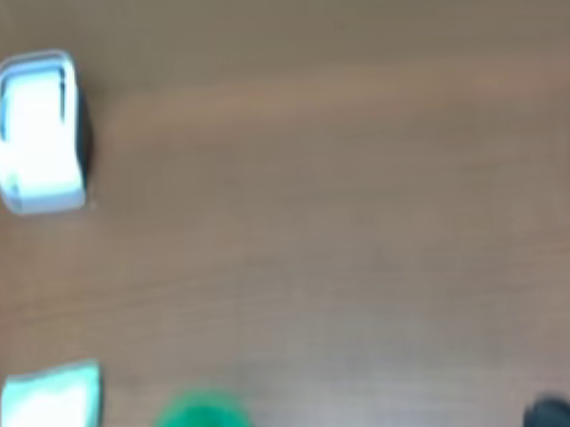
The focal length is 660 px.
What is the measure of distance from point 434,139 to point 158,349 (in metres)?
0.333

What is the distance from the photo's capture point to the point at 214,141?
69.0cm

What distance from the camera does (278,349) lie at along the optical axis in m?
0.527

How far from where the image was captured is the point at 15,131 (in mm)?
630

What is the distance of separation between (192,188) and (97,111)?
0.606 feet

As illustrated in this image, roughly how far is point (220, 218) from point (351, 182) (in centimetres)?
12.9

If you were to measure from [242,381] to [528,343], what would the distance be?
21.6 cm

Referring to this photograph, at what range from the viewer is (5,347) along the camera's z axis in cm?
55.1

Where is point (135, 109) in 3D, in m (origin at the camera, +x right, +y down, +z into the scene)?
(-0.173, -0.120, 0.738)

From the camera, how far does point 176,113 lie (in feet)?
2.387

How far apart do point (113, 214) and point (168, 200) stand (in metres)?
0.056

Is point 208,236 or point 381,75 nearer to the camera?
point 208,236

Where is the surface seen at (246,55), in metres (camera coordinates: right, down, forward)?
(-0.044, -0.176, 0.722)

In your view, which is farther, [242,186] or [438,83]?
[438,83]

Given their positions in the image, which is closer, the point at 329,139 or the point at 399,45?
the point at 329,139

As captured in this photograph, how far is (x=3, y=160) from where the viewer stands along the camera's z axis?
62.1cm

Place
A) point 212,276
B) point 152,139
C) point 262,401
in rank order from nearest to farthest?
1. point 262,401
2. point 212,276
3. point 152,139

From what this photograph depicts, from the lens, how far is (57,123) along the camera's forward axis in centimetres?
62.8

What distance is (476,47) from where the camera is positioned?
2.382ft

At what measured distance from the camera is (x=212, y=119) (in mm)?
712

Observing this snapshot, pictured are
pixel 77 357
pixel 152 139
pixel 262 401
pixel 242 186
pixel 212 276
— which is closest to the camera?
pixel 262 401

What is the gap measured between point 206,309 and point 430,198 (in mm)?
226

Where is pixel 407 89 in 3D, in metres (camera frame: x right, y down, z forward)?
(0.129, -0.132, 0.709)
